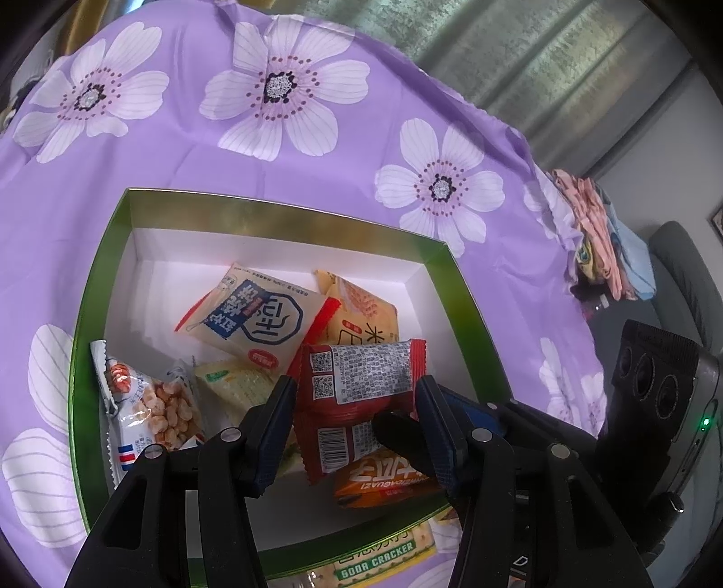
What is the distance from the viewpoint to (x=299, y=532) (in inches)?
5.03

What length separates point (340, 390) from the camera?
0.124 meters

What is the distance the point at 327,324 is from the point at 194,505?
146 mm

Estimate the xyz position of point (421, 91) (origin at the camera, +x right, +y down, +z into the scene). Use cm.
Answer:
(9.2, -32.0, 31.1)

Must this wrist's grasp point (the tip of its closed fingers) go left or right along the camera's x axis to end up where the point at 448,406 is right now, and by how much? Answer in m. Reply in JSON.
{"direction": "right", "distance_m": 0.032}

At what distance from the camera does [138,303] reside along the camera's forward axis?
150 mm

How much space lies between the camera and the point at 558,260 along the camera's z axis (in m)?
0.509

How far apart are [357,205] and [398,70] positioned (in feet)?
0.723

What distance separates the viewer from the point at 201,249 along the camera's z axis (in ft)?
0.583

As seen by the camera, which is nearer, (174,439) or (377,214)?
(174,439)

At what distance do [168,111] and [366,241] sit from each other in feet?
1.114

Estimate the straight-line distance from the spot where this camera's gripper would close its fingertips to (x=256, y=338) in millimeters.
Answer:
70

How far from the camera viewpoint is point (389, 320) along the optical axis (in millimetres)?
222

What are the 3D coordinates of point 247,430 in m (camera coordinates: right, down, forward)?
(-0.036, 0.040, 0.080)

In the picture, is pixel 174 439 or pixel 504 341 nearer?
pixel 174 439

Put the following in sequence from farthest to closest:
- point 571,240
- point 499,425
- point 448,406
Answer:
1. point 571,240
2. point 499,425
3. point 448,406

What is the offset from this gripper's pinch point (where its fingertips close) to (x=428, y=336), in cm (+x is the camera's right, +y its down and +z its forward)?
(6.9, -0.7, 14.2)

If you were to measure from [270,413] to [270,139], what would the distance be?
1.210 ft

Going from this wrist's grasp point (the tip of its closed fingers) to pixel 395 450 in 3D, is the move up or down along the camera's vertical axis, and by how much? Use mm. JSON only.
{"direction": "down", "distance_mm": 29}

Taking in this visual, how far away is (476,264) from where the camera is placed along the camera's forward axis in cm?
41.0

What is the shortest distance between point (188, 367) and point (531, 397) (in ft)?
1.315

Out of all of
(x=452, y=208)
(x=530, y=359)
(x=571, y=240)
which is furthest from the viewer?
(x=571, y=240)

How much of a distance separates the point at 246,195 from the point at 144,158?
13.8 cm

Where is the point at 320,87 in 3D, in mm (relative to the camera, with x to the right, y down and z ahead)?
(-51, -295, 281)

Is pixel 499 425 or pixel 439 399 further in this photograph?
pixel 499 425

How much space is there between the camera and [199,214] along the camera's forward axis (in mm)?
150

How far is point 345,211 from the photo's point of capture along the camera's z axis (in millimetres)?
334
